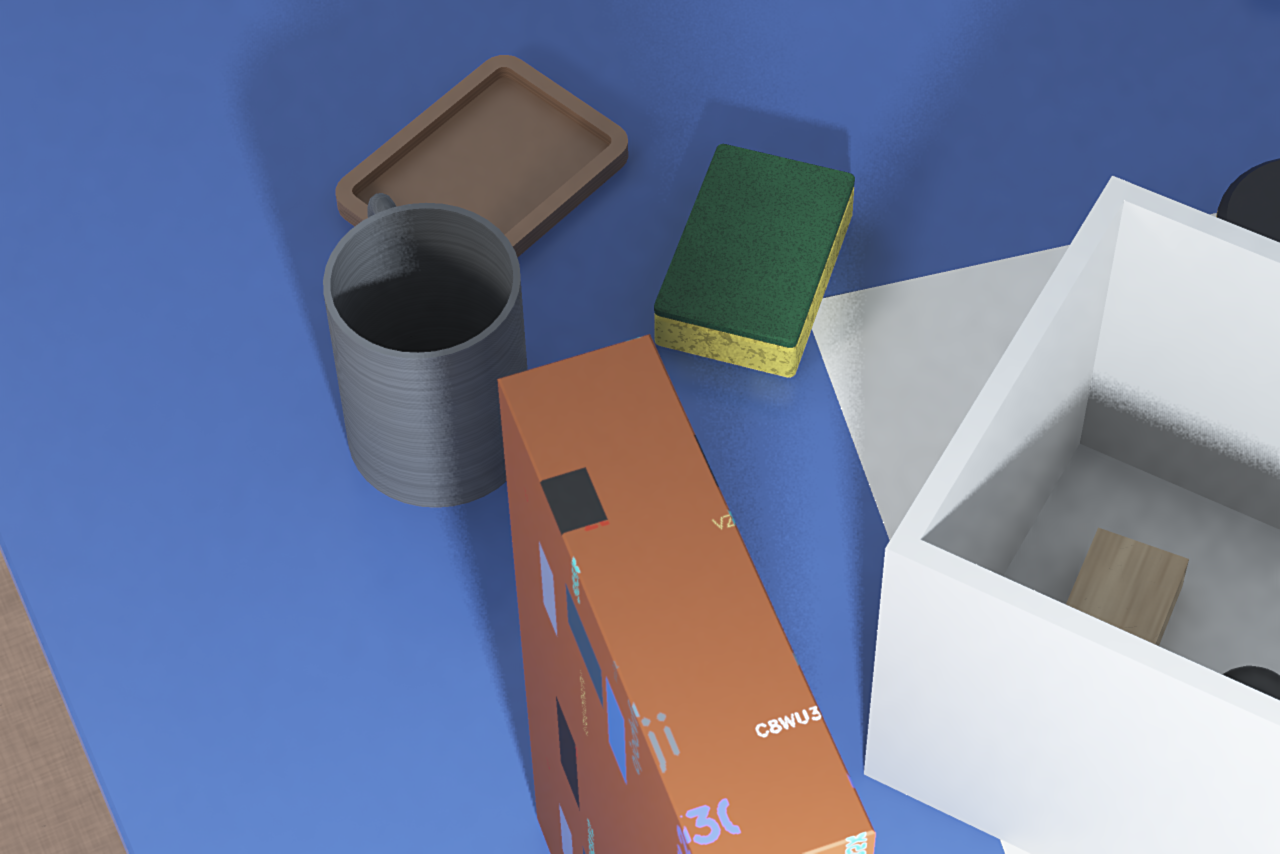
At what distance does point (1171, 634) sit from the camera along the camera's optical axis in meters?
1.261

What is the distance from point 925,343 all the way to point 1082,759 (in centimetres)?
28.0

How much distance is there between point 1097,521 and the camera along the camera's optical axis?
1.294 m

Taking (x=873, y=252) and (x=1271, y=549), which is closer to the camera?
(x=1271, y=549)

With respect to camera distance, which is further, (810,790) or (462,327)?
(462,327)

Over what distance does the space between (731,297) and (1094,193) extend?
0.192 metres

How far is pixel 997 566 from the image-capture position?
1257mm

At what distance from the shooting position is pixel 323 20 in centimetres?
147.4

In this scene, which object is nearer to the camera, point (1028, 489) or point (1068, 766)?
point (1068, 766)

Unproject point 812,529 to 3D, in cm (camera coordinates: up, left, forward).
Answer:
(-4.4, -7.5, 129.8)

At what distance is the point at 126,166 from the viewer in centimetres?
142.2

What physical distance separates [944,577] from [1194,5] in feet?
1.623

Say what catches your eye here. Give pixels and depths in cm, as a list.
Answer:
- tray (495, 153): 141.9 cm

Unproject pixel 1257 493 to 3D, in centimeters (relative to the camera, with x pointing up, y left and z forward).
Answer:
(-2.8, -26.3, 127.9)

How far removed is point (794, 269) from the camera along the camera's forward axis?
1.344 m

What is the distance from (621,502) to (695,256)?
42.1 centimetres

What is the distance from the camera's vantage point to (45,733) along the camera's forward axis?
2.209 metres

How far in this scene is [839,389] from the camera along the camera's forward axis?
1.340 metres
